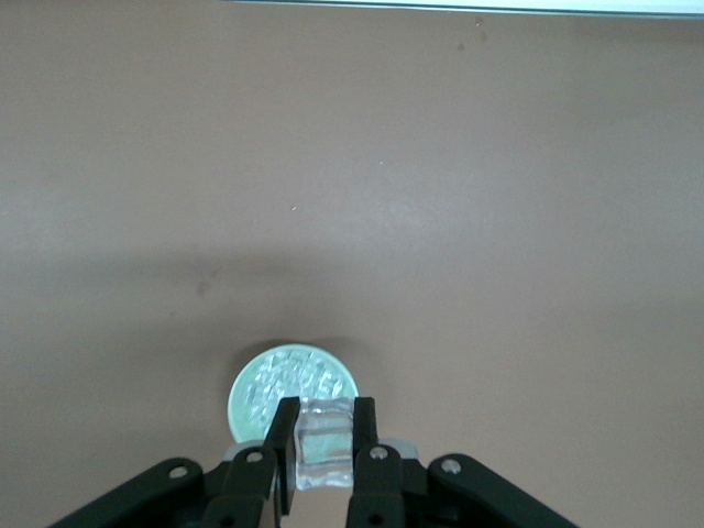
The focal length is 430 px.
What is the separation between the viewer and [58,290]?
462mm

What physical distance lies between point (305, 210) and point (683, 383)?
511mm

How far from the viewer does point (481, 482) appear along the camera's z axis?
10.2cm

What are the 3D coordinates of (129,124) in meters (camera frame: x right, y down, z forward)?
(-0.243, -0.152, 0.455)

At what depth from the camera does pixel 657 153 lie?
500 millimetres

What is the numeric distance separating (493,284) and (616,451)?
0.878ft

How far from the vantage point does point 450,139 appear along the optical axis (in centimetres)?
48.1

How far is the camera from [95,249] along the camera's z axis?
1.514 ft

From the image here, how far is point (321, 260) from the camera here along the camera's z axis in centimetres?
48.1

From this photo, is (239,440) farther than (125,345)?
No

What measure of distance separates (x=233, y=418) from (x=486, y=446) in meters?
0.300

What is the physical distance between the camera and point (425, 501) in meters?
0.105

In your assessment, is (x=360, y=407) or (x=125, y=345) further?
(x=125, y=345)

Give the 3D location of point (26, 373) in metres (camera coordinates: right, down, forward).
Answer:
(-0.362, 0.119, 0.466)

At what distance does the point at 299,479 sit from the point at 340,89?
0.422 metres

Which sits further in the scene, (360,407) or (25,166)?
(25,166)

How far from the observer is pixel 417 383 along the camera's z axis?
0.499 m
